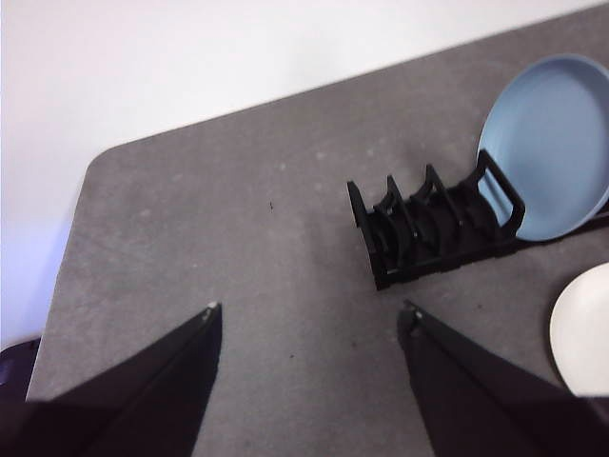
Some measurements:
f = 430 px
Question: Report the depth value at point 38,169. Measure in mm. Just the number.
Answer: 861

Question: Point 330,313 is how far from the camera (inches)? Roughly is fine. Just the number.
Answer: 21

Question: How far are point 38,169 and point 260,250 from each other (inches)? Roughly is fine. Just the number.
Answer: 22

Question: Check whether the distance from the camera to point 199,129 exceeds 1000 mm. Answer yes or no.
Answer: no

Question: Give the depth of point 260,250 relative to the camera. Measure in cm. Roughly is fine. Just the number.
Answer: 61

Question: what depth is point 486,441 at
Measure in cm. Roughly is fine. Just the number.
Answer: 8

